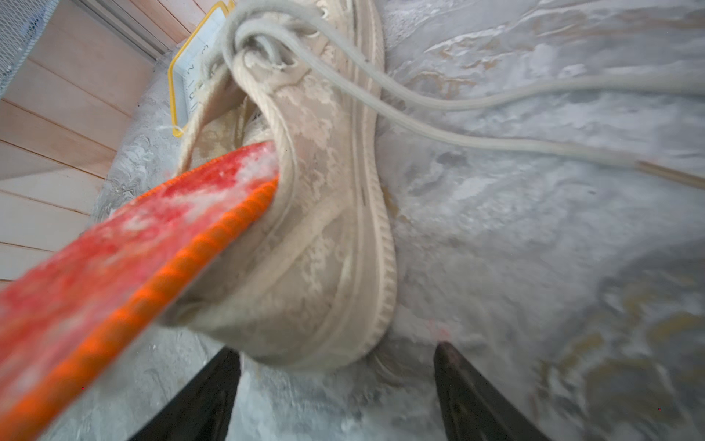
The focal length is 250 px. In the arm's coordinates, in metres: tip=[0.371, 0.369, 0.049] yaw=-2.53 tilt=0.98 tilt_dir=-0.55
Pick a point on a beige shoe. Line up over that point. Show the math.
Beige shoe: pixel (295, 297)
Going straight down, the gripper lands at: (373, 352)
Offset right in the image ≈ 0.001 m
Offset up in the image ≈ 0.017 m
Image right, in the arm's axes = (cos(yaw), sin(yaw)) = (cos(-2.53), sin(-2.53)) = (-0.819, -0.574)
Image up, in the arm's axes = (-sin(yaw), cos(yaw)) = (0.574, -0.819)
Move = offset right · image right + offset up · image up = 0.001 · (-0.819, -0.574) + 0.017 · (0.574, -0.819) = (0.009, -0.014) m
Target = tip + move = (0.371, 0.369) + (0.009, -0.014) = (0.380, 0.355) m
Length of the move = √(0.009² + (-0.014)²) = 0.017 m
Lined up before the move (within 0.02 m)? 0.017 < 0.02, so yes
